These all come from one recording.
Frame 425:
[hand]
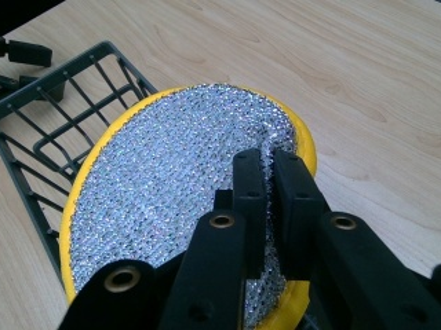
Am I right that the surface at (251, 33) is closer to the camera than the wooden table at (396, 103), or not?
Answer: No.
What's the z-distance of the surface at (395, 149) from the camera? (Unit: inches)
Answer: 9.5 inches.
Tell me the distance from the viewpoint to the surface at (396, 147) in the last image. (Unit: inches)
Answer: 9.6 inches.
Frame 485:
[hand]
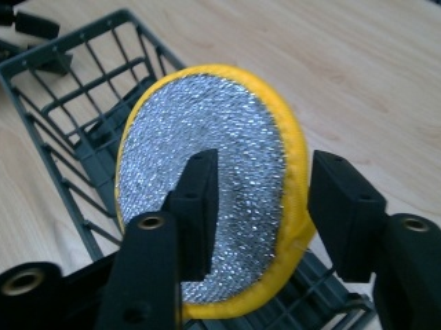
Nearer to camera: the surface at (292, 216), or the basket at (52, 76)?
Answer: The surface at (292, 216).
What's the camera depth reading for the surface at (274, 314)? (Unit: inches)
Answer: 6.6 inches.
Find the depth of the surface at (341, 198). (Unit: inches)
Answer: 2.9 inches.
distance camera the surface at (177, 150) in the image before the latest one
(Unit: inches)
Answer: 4.4 inches.
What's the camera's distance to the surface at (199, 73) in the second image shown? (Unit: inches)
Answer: 5.4 inches.
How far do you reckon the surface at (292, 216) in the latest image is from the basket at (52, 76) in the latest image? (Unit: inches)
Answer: 13.0 inches.
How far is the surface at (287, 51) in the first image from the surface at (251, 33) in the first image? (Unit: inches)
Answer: 2.0 inches.
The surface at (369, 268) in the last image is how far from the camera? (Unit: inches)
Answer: 2.9 inches.
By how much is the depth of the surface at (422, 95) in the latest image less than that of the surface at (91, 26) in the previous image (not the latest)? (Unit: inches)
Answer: 5.0 inches.
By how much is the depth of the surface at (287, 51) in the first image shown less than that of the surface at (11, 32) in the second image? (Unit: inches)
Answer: 2.5 inches.
